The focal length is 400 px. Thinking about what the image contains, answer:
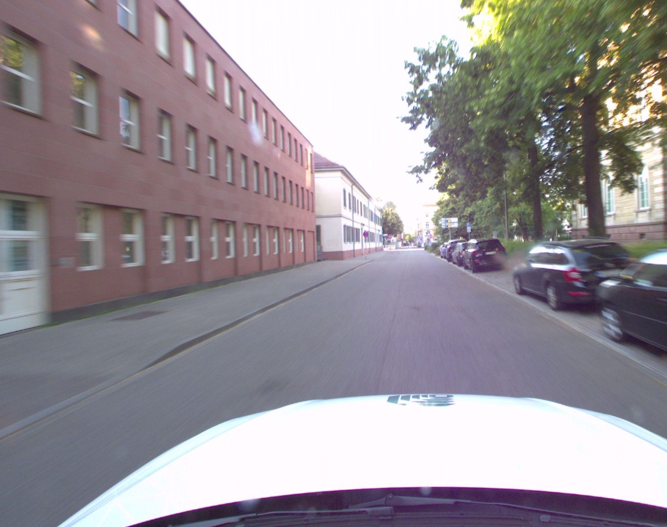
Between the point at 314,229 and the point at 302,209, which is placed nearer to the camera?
the point at 302,209

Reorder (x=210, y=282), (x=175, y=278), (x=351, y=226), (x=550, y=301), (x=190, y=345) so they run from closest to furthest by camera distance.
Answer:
(x=190, y=345)
(x=550, y=301)
(x=175, y=278)
(x=210, y=282)
(x=351, y=226)

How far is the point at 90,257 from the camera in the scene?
10.9m

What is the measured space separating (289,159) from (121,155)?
51.1ft

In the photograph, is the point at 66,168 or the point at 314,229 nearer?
the point at 66,168

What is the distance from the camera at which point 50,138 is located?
9306 mm

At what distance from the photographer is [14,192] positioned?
858cm

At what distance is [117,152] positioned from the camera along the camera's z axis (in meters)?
11.2

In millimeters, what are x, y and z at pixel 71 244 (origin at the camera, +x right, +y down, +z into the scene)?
(-5307, -444, 9802)

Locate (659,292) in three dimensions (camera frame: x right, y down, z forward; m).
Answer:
(3.77, 0.34, 4.06)

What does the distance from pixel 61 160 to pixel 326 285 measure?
919cm

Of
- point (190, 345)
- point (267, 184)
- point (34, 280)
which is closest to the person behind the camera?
point (190, 345)

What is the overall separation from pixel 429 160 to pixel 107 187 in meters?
11.6

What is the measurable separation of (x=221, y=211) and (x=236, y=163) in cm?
266

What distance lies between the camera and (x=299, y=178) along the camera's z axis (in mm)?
28588

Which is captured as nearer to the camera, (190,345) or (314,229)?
(190,345)

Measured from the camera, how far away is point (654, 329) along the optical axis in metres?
4.24

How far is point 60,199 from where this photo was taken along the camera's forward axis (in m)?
9.55

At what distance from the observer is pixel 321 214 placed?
3763 centimetres

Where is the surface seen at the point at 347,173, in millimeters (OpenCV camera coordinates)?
(1696, -8542, 39078)

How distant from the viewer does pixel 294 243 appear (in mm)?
27042

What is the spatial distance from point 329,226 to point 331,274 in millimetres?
17196

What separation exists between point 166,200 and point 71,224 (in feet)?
11.9
